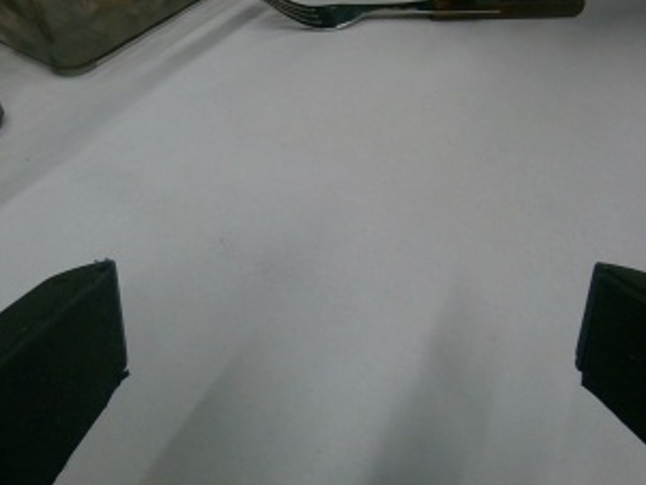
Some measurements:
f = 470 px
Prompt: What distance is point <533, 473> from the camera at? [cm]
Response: 12 cm

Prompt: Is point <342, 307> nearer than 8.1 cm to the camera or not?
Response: no

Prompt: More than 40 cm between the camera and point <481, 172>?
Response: no

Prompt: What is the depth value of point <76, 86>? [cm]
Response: 19 cm

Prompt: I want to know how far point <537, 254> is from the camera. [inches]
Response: 7 in

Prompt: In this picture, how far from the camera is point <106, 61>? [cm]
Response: 20 cm

